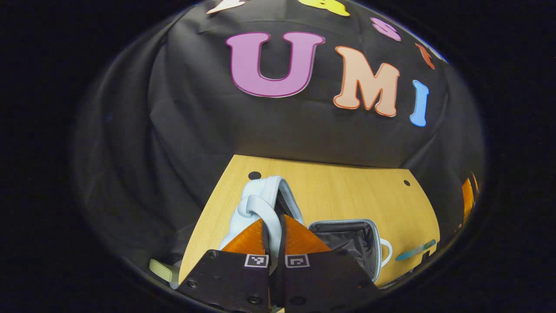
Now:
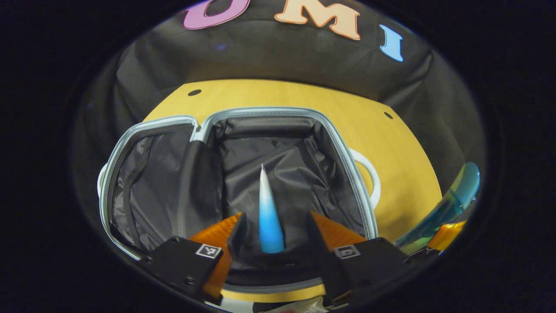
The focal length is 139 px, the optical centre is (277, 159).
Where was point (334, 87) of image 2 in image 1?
[367, 165]
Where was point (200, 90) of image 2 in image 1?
[259, 173]
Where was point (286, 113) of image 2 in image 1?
[350, 220]
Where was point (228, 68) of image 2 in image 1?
[283, 150]
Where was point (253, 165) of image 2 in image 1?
hidden
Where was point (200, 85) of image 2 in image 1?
[255, 164]
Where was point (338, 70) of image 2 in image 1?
[372, 152]
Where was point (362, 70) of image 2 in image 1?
[391, 147]
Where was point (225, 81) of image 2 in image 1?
[280, 163]
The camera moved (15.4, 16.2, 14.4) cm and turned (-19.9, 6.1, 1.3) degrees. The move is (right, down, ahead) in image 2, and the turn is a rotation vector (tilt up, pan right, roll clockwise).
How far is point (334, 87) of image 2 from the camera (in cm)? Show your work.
In image 1: (367, 165)
Lens distortion: too large to triangulate
Depth by eye ≈ 49.6 cm
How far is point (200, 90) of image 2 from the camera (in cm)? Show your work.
In image 1: (259, 173)
Lens distortion: too large to triangulate
Depth by eye ≈ 41.0 cm
